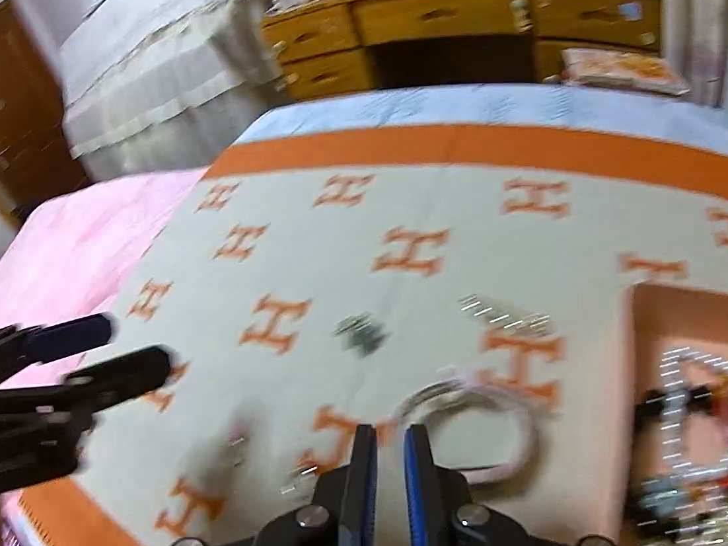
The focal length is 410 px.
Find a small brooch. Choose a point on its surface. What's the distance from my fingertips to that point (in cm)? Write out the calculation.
Where the fingertips would meet: at (391, 442), depth ≈ 12.9 cm
Small brooch: at (363, 331), depth ≈ 25.5 cm
Ahead = object depth - fingertip depth = 25.5 - 12.9 = 12.6 cm
Right of the fingertips ≈ -1.7 cm
Down from the fingertips ≈ -3.6 cm
Distance = √(ahead² + right² + down²) = √(12.6² + (-1.7)² + (-3.6)²) = 13.2 cm
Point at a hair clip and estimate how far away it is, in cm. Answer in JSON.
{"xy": [503, 316], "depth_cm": 24.1}
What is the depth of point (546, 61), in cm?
83.0
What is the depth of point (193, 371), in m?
0.285
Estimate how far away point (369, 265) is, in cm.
29.5
